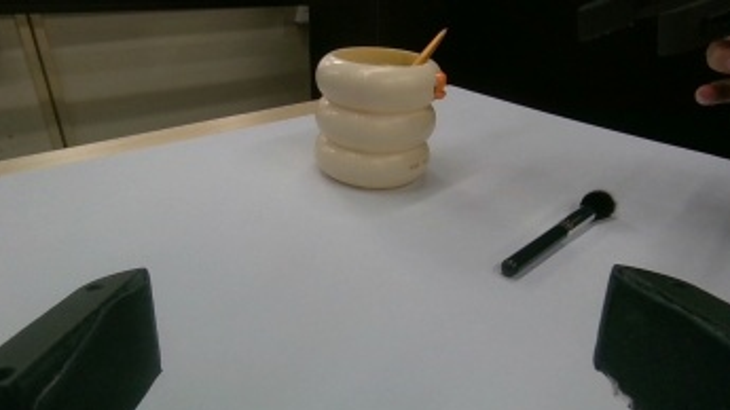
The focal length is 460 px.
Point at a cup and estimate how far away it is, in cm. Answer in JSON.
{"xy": [375, 117], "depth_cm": 35.5}
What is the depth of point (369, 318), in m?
0.256
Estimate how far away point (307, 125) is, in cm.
51.7
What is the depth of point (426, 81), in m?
0.348
